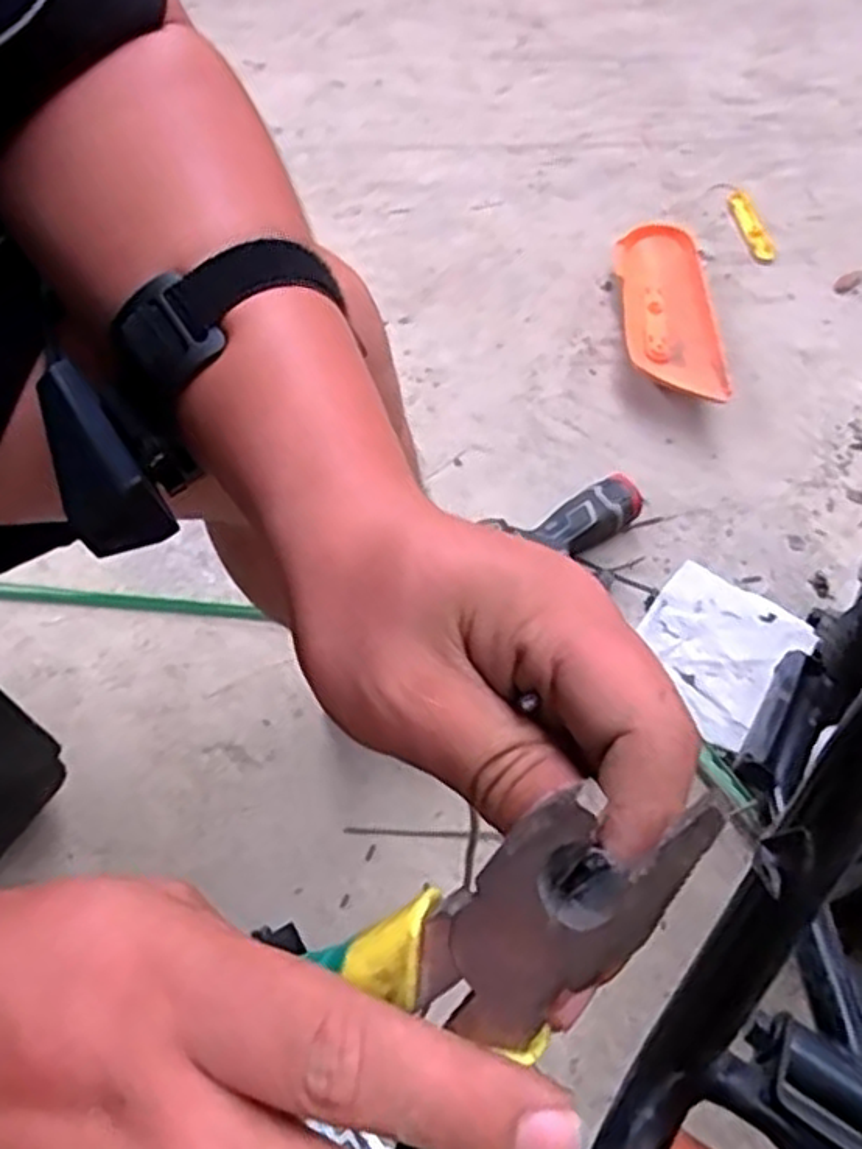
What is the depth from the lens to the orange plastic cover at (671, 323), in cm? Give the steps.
Edges: (647, 223), (687, 394)
Real size across the line of sight ≈ 22.9 cm
Apparent size = sqrt((687 - 647)^2 + (394 - 223)^2) = 176 px
Focal length ≈ 900 px
Distance from the camera = focal length * real size / apparent size = 900 * 22.9 / 176 = 117.1 cm
